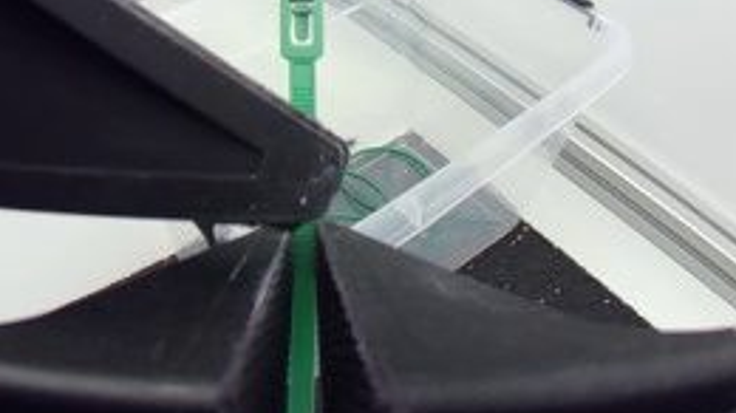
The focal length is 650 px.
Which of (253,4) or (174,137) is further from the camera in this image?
(253,4)

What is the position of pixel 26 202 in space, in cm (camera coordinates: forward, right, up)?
(7.6, -4.4, -0.1)

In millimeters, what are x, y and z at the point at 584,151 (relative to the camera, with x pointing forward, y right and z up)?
(534, 187, 42)

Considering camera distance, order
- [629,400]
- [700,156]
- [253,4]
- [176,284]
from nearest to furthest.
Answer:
[629,400]
[176,284]
[700,156]
[253,4]

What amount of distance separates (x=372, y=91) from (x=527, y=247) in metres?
0.201

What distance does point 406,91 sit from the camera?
0.562 metres

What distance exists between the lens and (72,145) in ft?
0.249

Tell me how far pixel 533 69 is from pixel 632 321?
0.199m

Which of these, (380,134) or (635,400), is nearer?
(635,400)

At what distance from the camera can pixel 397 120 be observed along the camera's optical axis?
0.565 meters

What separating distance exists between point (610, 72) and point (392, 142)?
23.0cm

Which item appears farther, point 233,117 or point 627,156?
point 627,156

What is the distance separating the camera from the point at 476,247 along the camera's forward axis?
47.2cm

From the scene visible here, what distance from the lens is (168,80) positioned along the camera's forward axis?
76 mm

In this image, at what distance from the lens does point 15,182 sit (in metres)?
0.075

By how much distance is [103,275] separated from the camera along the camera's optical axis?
440mm

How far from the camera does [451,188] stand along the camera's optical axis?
27.9cm

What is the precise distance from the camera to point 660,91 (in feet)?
1.616

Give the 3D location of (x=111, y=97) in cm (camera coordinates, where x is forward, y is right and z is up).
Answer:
(7.6, -3.2, 1.3)

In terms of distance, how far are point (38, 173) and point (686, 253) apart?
0.519 meters

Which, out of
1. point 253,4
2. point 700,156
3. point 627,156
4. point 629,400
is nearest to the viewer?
point 629,400

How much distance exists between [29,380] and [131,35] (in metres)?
0.049
